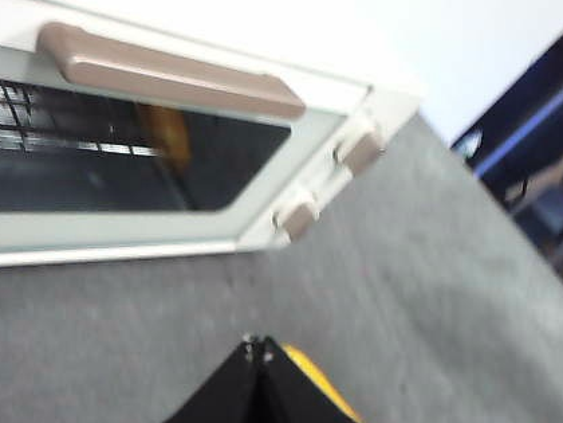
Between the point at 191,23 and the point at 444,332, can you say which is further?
the point at 444,332

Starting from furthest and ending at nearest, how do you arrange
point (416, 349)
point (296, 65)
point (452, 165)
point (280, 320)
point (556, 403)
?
point (452, 165) → point (556, 403) → point (416, 349) → point (280, 320) → point (296, 65)

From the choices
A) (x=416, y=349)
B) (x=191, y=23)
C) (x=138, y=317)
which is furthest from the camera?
(x=416, y=349)

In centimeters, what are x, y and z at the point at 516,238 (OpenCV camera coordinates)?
(35.8, 4.1, 94.4)

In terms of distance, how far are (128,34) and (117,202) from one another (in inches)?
5.08

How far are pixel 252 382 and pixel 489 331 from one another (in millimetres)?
646

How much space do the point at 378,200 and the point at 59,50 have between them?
1.840 ft

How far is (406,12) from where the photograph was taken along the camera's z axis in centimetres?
119.3

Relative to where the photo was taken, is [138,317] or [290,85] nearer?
[290,85]

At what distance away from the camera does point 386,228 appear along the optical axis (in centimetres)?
71.1

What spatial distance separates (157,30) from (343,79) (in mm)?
136

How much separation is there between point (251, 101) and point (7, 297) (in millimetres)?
194

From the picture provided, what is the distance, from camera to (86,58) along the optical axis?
226 millimetres

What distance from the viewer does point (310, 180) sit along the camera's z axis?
442mm

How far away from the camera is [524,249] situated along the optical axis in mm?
933

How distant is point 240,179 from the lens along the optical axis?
1.319 ft

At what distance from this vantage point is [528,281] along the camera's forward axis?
33.81 inches

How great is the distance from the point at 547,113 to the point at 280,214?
1.499 meters

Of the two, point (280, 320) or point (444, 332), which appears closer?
point (280, 320)

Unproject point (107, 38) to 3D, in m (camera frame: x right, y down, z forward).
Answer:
(-0.069, -0.069, 0.244)

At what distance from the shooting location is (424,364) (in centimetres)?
57.5

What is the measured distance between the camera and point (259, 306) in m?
0.488

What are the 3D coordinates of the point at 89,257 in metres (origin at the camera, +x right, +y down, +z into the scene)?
(-0.121, 0.029, 0.380)
